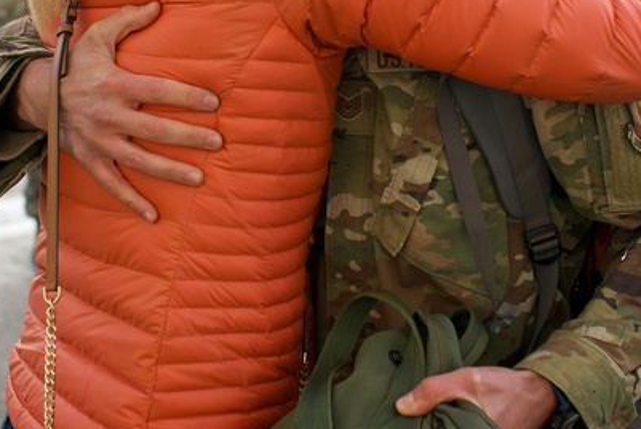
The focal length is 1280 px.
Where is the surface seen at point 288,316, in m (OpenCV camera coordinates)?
(-0.04, 0.13, 1.66)

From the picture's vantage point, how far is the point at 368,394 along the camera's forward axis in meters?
1.54

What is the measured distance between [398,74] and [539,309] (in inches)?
14.2

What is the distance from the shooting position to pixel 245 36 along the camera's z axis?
1518 mm

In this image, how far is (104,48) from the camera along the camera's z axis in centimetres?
161

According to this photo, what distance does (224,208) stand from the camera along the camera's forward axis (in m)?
1.56

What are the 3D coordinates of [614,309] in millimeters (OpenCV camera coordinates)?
(363, 116, 1592)

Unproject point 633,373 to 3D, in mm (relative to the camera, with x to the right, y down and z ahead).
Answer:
(381, 192, 1576)

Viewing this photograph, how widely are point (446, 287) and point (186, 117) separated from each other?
39 centimetres

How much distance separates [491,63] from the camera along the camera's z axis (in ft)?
4.77

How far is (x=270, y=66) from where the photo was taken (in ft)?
5.01

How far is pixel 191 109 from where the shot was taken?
154 cm

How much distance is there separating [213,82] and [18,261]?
637 centimetres

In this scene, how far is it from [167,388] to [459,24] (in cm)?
56

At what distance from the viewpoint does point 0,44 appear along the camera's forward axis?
6.21 ft

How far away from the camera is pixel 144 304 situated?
1.57 meters

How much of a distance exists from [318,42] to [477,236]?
1.01ft

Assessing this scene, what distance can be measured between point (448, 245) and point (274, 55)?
1.05 feet
